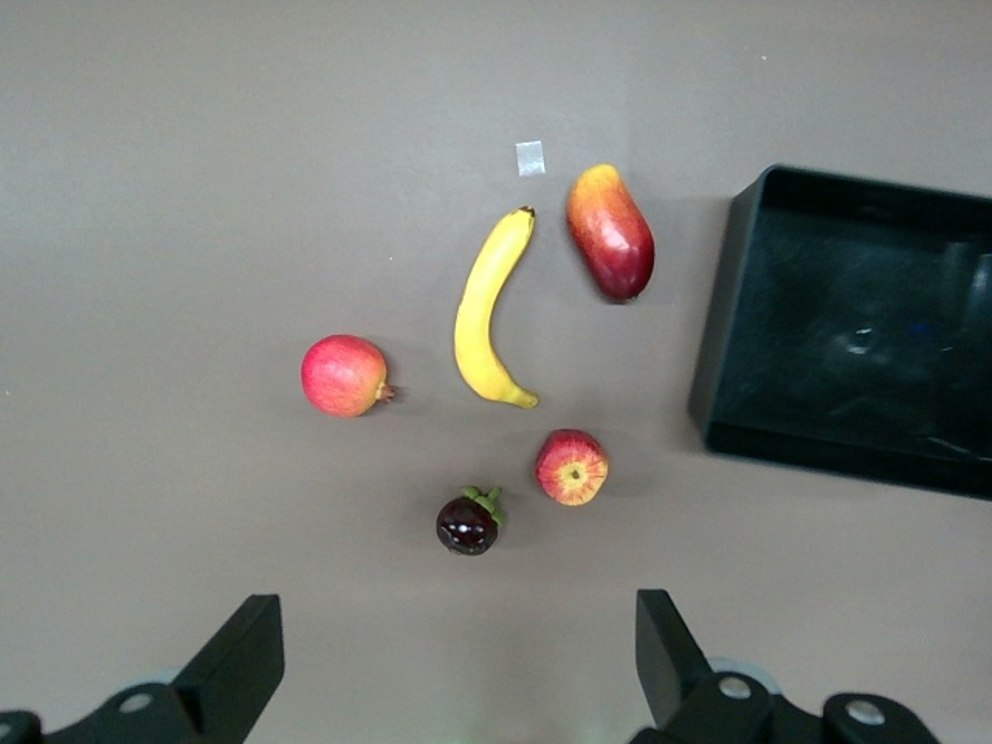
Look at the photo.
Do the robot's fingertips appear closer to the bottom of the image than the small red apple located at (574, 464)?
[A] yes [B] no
[A] yes
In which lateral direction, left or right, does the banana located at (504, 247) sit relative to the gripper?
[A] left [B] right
[B] right
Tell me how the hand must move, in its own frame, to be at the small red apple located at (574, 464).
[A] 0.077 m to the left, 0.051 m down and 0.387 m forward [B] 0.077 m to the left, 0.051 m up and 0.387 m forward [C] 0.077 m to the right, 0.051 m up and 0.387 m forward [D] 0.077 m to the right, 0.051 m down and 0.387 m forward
[D] 0.077 m to the right, 0.051 m down and 0.387 m forward
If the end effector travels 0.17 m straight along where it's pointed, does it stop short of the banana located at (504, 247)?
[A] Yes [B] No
[A] Yes
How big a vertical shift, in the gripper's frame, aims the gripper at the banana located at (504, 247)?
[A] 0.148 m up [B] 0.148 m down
[A] 0.148 m up
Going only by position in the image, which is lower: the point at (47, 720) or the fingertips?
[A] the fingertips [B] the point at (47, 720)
[B] the point at (47, 720)
